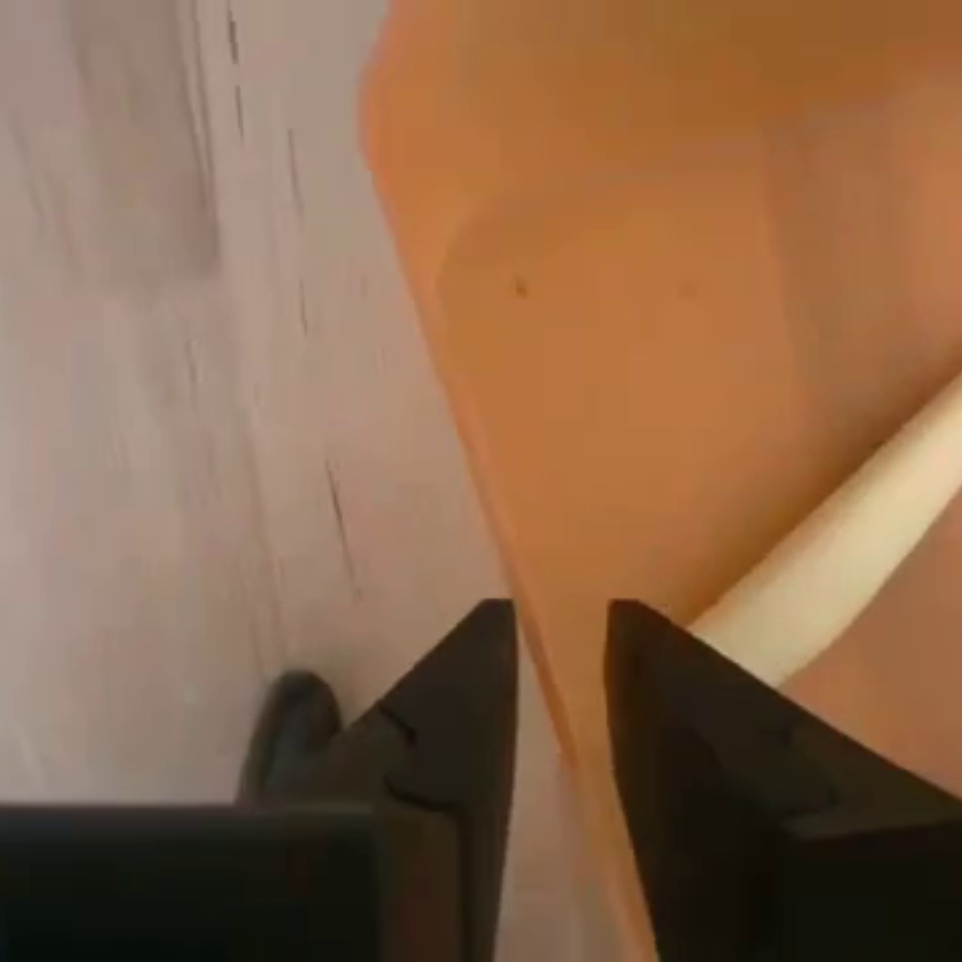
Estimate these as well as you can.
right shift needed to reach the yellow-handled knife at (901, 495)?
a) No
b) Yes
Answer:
b
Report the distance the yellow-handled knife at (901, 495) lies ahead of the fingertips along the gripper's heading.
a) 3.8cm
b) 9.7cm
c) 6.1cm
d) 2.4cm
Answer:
c
